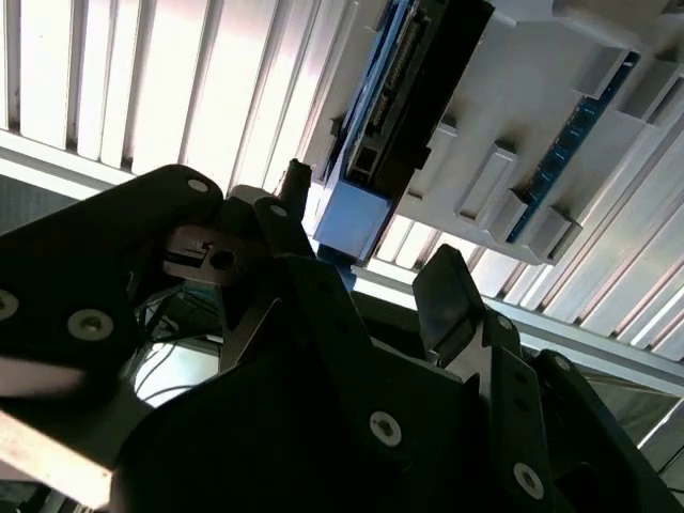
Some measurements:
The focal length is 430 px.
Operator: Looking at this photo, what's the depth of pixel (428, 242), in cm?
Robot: It's roughly 34 cm from the lens.
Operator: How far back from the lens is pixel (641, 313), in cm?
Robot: 37 cm from the camera.
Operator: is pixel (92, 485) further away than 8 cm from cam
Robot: Nope.
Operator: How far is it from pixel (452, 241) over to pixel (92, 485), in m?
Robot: approx 0.31 m
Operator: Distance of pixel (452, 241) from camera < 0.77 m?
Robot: Yep.
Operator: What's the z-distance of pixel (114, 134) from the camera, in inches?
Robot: Roughly 12 in.
